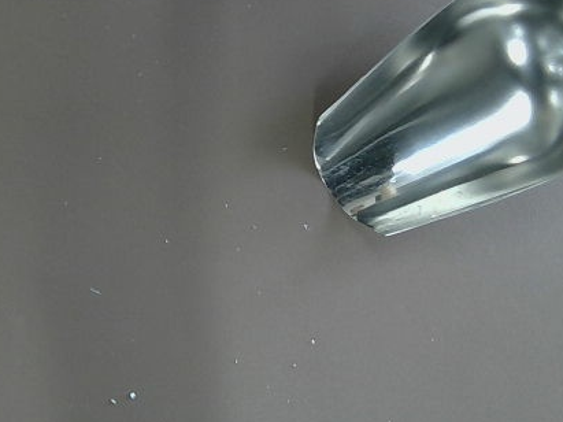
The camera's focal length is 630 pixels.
Operator: Could you estimate how far the metal scoop near (466, 104) is from the camera (centimeters)? Format: JSON
Robot: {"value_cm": 31.0}
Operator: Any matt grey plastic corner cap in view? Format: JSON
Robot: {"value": false}
Operator: Let me know the depth of the surface at (295, 51). Answer in centimeters. Format: JSON
Robot: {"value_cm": 33.2}
